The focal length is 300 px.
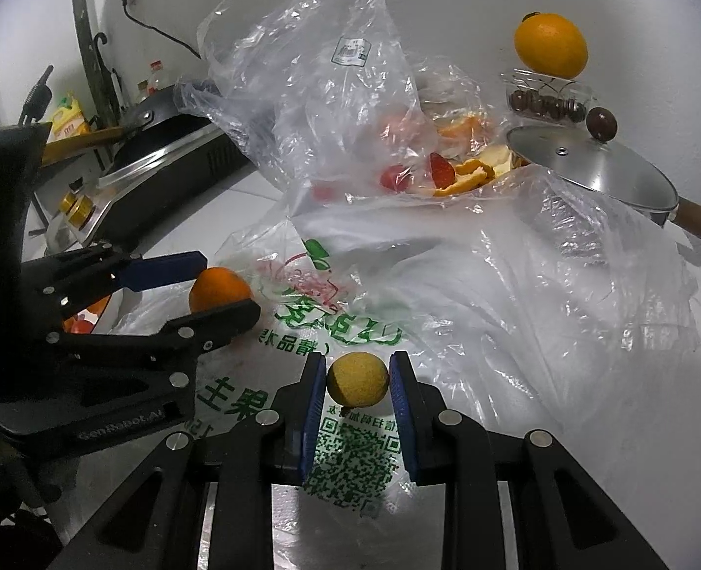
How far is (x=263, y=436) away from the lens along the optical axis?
71 mm

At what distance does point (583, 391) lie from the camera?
0.244 feet

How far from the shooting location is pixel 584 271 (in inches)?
3.52

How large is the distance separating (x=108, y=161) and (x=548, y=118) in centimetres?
140.1

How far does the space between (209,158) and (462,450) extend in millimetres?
426

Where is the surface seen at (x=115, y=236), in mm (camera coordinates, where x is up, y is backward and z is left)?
(56, -277, 280)

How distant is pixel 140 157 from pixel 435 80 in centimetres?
37.9

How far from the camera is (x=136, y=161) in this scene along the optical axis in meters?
0.30

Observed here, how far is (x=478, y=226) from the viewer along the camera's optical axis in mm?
107

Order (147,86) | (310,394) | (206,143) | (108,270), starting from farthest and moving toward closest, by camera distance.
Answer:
(147,86) > (206,143) > (108,270) > (310,394)

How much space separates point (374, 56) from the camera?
0.21 m

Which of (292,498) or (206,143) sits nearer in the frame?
(292,498)

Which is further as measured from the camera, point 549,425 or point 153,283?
point 153,283

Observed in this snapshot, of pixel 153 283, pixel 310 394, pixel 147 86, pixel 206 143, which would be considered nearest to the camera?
pixel 310 394

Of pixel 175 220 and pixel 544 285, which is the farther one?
pixel 175 220

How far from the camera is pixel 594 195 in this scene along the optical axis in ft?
0.29

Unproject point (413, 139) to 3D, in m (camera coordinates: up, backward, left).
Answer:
(0.127, -0.238, -0.054)

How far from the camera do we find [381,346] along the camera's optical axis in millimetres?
169

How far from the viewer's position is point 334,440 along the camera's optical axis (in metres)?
0.13

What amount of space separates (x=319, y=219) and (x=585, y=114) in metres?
0.35

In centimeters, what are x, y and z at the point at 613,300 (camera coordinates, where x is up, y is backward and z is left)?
(-0.6, -7.3, -8.9)

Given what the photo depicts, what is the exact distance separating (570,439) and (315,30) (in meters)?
0.35

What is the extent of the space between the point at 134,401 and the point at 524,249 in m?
0.15
